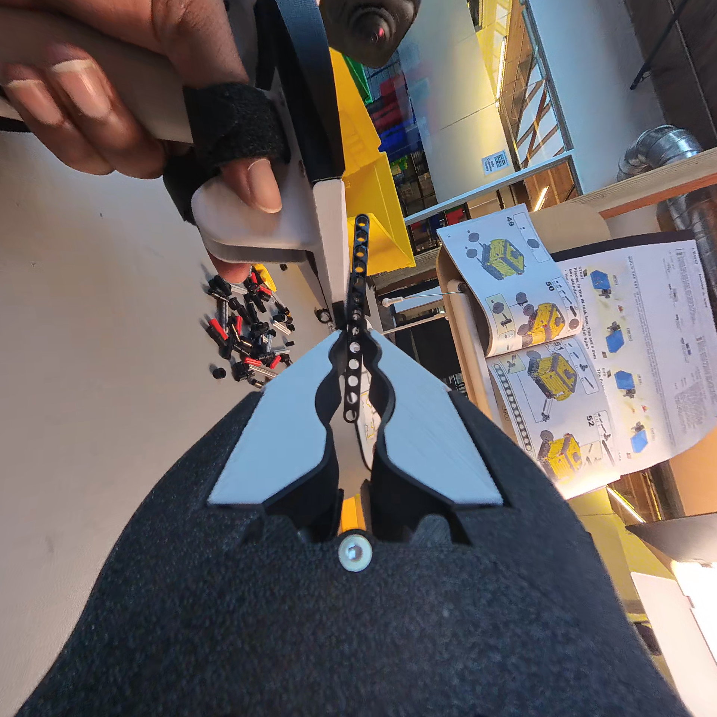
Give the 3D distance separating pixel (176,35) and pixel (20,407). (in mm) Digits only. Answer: 137
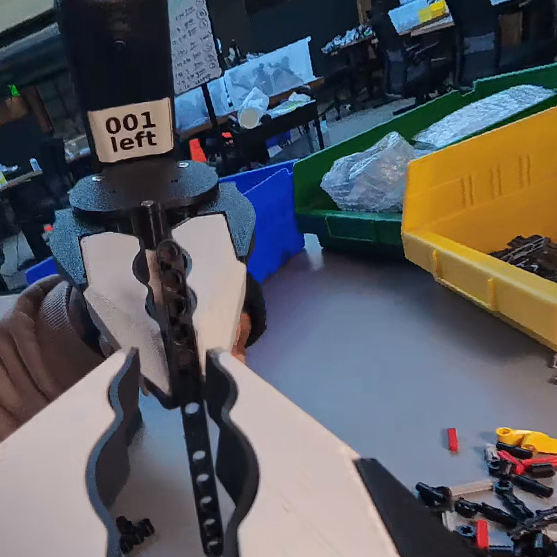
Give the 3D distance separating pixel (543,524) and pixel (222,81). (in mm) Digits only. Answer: 2975
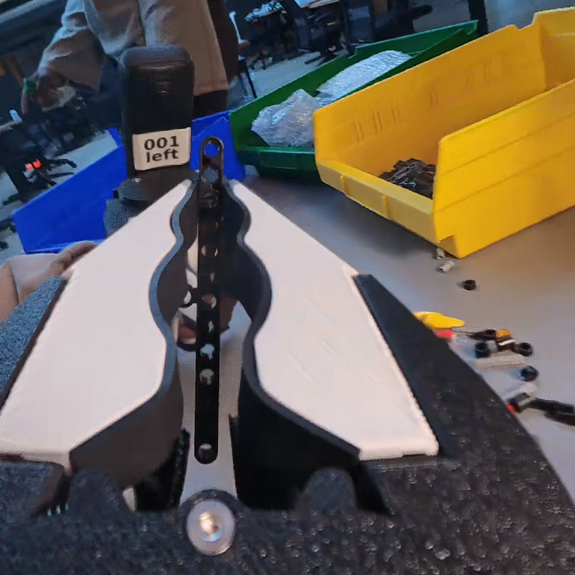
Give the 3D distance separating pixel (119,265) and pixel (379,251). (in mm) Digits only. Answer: 341
